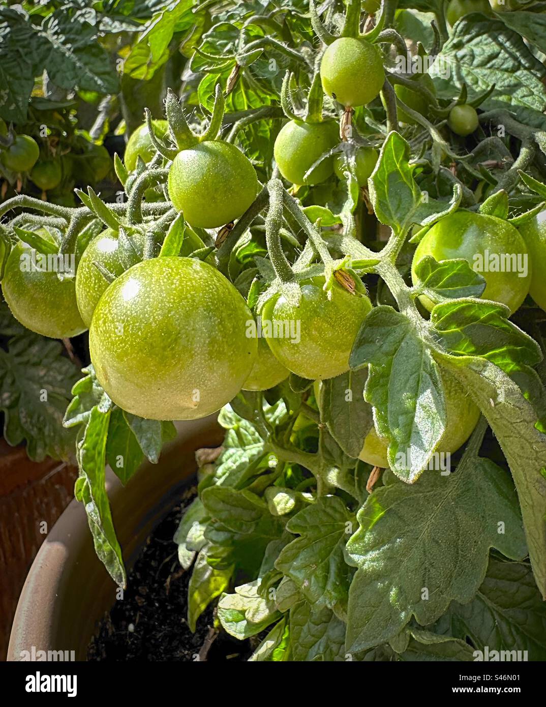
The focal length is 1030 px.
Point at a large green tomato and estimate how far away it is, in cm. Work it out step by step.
Position in the image: (171, 340)
Endpoints: (107, 289), (237, 391)
Apparent span = √((237 - 107)² + (391 - 289)²) = 165 px
Actual span ≈ 5.1 cm
Distance from the camera = focal length · actual span / apparent span = 1030 · 5.1 / 165 = 31.8 cm
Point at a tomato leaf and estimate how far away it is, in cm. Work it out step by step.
Position in the image: (420, 550)
Endpoints: (346, 636), (505, 472)
Apparent span = √((505 - 346)² + (636 - 472)²) = 228 px
Actual span ≈ 8.6 cm
Distance from the camera = focal length · actual span / apparent span = 1030 · 8.6 / 228 = 38.9 cm
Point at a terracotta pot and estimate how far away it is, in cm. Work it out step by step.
Position in the image: (76, 562)
Endpoints: (10, 659), (211, 416)
Apparent span = √((211 - 10)² + (659 - 416)²) = 315 px
Actual span ≈ 17.9 cm
Distance from the camera = focal length · actual span / apparent span = 1030 · 17.9 / 315 = 58.5 cm
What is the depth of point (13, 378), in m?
0.751
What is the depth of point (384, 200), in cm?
35.6
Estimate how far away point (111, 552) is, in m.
0.406
